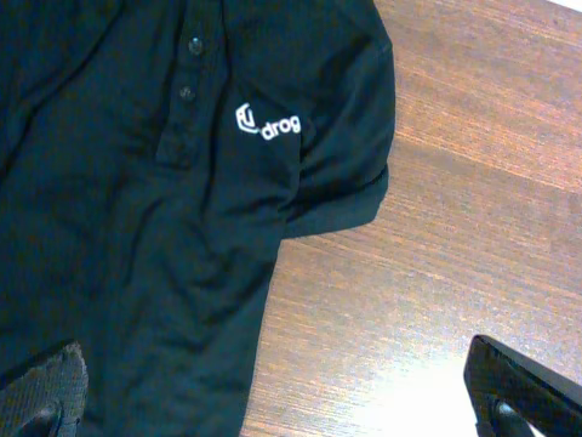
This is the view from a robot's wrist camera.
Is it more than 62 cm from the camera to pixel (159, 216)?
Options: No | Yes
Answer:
No
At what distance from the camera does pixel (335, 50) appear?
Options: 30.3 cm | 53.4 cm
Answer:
30.3 cm
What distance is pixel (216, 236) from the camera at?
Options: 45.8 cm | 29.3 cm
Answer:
29.3 cm
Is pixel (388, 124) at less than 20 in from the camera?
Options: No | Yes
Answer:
Yes
